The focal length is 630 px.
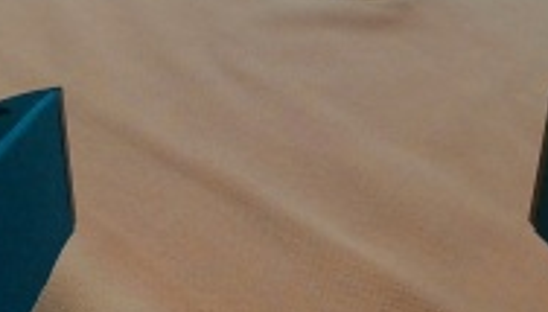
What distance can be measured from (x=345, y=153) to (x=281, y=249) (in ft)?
0.138

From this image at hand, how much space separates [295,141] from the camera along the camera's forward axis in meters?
0.193

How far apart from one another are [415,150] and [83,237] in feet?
0.329

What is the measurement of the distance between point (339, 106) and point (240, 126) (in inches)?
1.35

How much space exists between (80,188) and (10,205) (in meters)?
0.093

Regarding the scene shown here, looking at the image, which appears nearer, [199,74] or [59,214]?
[59,214]

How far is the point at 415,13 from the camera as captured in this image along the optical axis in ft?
0.831

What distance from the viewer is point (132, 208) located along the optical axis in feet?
0.554

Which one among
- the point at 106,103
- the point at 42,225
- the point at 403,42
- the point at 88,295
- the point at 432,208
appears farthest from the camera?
the point at 403,42

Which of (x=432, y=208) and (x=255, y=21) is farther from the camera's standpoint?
(x=255, y=21)

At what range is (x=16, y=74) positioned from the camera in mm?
208

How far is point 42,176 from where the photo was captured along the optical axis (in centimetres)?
9.3

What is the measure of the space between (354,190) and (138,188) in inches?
2.37

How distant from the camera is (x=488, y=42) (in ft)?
0.793

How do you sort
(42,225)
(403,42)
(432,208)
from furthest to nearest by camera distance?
1. (403,42)
2. (432,208)
3. (42,225)

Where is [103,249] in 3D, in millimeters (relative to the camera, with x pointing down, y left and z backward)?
(23, 43, -158)

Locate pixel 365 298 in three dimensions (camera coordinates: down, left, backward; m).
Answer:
(0.034, -0.022, -0.154)

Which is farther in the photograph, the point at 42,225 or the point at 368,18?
the point at 368,18

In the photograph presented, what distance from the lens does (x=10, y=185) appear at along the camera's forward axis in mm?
81

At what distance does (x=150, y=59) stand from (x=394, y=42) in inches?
3.58

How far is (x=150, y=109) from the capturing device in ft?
0.653

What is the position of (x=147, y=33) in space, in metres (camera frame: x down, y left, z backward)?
(-0.045, 0.047, -0.230)

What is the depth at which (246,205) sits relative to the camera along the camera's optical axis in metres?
0.173
